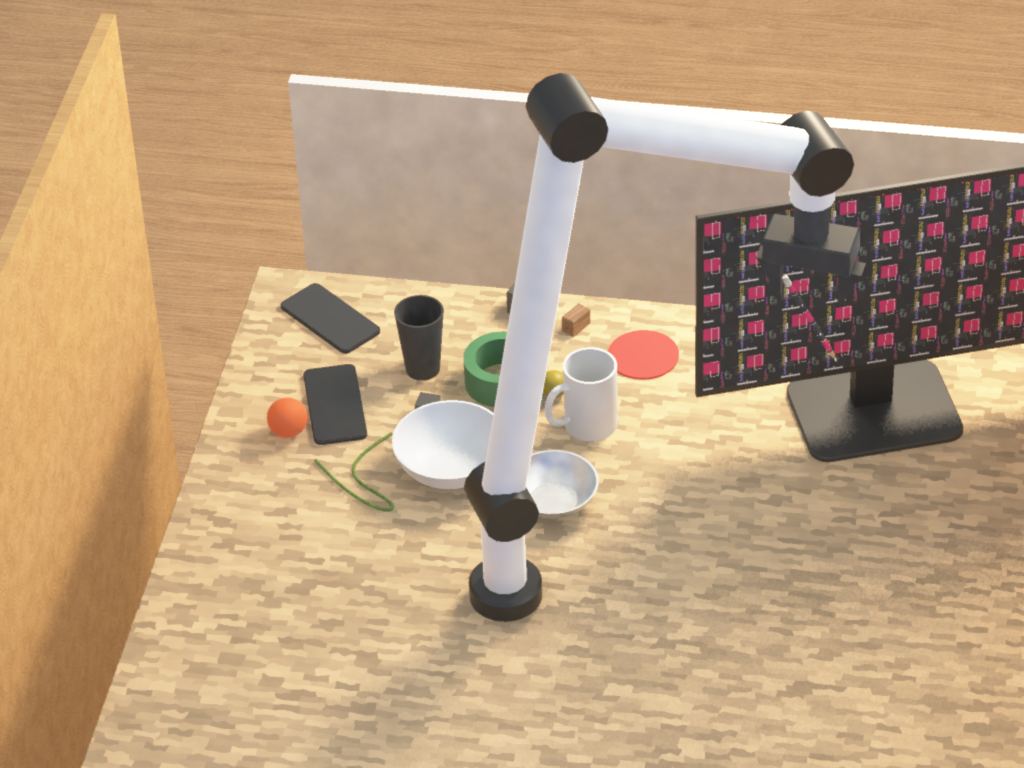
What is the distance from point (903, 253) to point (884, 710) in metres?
0.633

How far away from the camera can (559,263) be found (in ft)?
13.515

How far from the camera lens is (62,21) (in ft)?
22.374

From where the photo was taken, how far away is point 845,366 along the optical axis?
4.670 meters

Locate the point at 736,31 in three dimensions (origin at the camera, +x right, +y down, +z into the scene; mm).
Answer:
(444, -697, 6720)

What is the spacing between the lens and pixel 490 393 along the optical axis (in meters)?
4.764

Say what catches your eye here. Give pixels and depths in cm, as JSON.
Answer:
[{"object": "ball", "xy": [287, 417], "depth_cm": 470.9}, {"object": "pencil", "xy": [808, 315], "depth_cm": 437.5}]

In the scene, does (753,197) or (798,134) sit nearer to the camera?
(798,134)

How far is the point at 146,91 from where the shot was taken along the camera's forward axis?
663.9 cm

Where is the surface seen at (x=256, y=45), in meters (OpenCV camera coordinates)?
(-0.507, -0.672, 6.738)

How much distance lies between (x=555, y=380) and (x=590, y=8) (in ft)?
7.101

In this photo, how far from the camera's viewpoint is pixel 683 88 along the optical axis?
6589 mm

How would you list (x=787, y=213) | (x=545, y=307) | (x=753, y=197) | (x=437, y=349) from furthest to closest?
(x=753, y=197)
(x=437, y=349)
(x=787, y=213)
(x=545, y=307)

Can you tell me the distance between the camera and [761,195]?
5135 mm

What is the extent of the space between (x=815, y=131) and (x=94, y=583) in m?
1.383

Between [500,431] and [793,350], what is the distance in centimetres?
53.8

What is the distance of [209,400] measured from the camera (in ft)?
19.586

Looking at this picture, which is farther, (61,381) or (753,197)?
(753,197)
